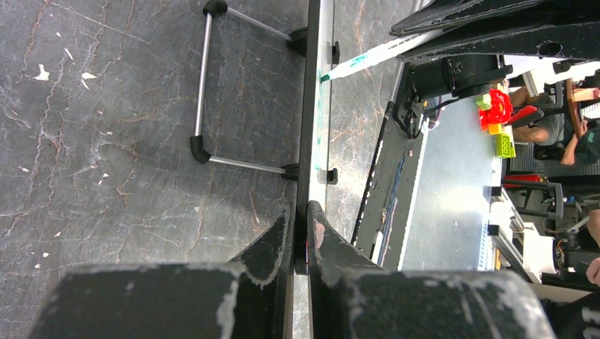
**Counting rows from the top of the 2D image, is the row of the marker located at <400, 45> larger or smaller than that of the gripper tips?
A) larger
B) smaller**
B

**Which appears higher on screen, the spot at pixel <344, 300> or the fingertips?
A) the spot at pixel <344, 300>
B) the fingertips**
B

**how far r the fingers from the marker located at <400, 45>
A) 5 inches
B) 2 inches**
A

